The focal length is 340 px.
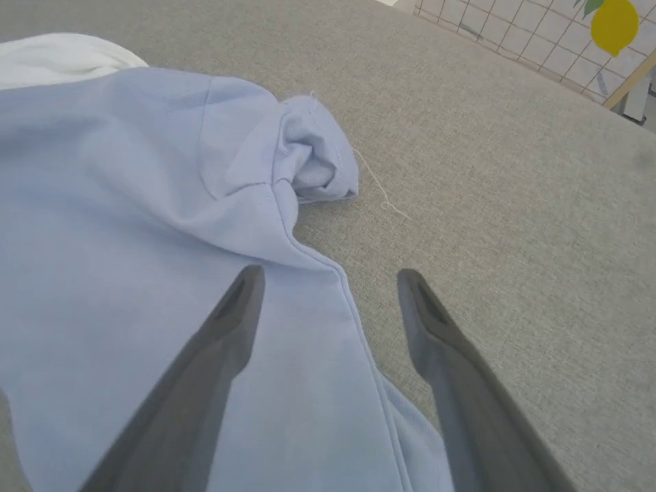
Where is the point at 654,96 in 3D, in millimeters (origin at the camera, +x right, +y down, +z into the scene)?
(775, -353, 781)

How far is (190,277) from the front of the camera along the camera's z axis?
0.581 feet

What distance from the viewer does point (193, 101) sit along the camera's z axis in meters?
0.212

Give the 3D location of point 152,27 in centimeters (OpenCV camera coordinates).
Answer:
(-14.2, -17.8, 26.4)

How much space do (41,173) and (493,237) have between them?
271mm

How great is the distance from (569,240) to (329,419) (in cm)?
17.9

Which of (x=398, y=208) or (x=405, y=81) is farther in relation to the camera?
(x=405, y=81)

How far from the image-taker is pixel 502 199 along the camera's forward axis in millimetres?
217

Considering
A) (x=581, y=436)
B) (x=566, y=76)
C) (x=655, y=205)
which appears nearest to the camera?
(x=581, y=436)

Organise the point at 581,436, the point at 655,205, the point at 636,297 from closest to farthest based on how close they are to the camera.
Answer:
the point at 581,436
the point at 636,297
the point at 655,205

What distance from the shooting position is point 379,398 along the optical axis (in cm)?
15.0

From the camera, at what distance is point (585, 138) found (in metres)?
0.248

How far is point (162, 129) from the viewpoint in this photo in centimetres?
20.3

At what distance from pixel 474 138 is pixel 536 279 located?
0.104 m

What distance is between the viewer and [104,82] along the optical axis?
20.7cm

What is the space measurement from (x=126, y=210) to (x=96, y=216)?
18mm

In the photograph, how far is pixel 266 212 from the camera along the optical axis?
16.2 cm

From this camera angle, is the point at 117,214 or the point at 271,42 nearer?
the point at 117,214

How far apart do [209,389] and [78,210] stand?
0.172m

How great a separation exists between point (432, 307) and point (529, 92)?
258 millimetres

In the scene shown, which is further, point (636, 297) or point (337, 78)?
point (337, 78)

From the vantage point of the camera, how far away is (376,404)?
0.489 ft

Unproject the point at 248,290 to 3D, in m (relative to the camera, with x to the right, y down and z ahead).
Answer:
(-0.022, 0.012, 0.093)
